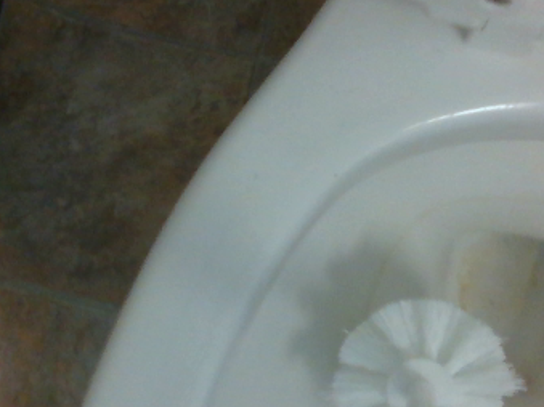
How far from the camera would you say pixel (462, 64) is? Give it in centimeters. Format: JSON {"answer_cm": 32.3}
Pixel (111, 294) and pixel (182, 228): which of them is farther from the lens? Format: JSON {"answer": "pixel (111, 294)"}
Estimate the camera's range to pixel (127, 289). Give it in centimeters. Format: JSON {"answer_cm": 67.5}
